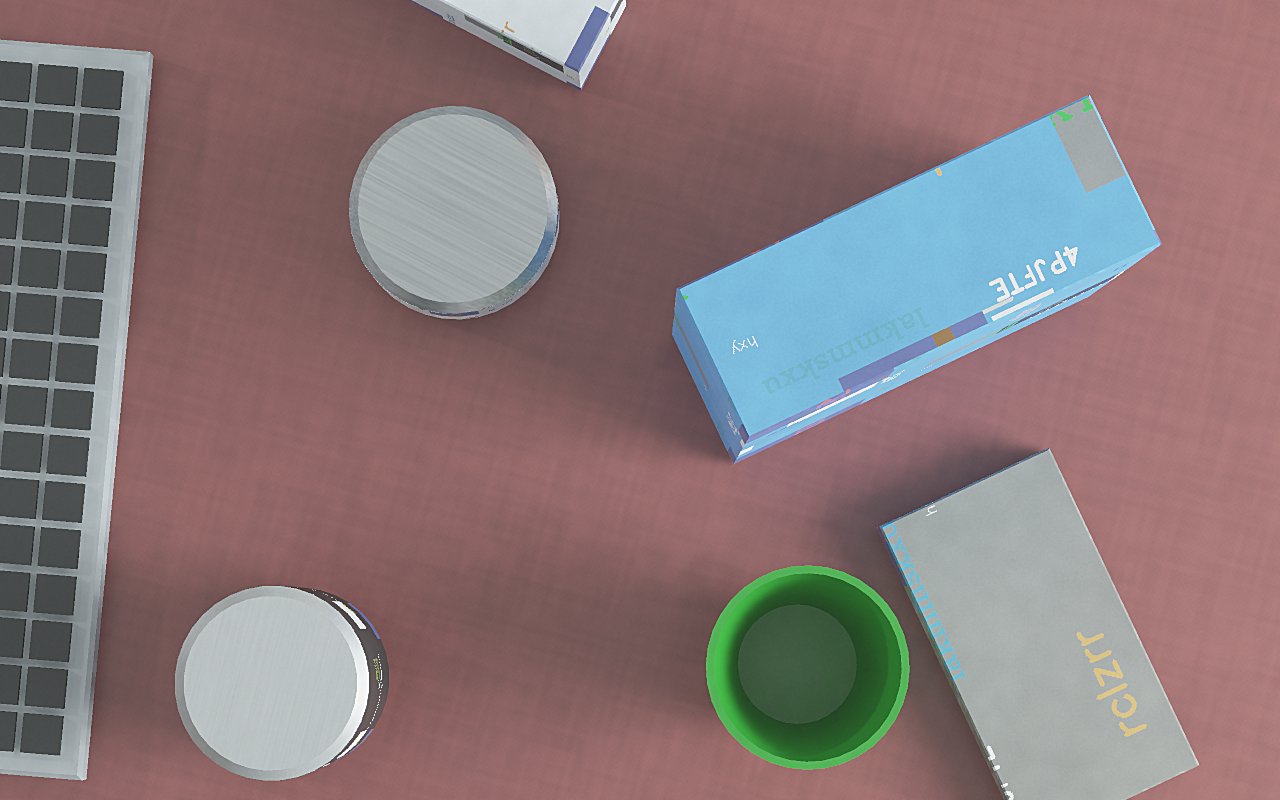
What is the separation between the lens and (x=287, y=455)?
1.376m

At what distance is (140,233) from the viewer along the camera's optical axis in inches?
54.41

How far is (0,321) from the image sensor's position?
1.363 meters

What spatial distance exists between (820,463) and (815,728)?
0.111 m

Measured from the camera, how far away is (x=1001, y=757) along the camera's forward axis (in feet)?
4.420

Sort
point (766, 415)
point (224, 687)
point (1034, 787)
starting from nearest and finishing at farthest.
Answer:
point (766, 415) < point (224, 687) < point (1034, 787)

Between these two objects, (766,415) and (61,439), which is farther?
(61,439)

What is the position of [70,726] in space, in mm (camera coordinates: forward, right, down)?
(1355, -232, 133)

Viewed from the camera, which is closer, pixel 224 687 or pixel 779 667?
pixel 224 687

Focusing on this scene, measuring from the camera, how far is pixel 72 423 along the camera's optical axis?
1.360 meters

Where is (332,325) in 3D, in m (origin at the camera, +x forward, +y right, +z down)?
(1.379, -0.128, -0.031)

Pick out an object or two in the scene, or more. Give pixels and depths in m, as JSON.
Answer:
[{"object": "box", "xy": [911, 279], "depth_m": 1.184}, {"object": "can", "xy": [454, 212], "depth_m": 1.347}]

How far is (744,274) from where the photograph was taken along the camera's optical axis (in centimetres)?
118.4

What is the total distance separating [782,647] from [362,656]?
19.4cm

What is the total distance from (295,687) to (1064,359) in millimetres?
352

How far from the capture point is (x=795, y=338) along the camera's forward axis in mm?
1182

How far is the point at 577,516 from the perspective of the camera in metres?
1.374

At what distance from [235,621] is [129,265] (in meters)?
0.185
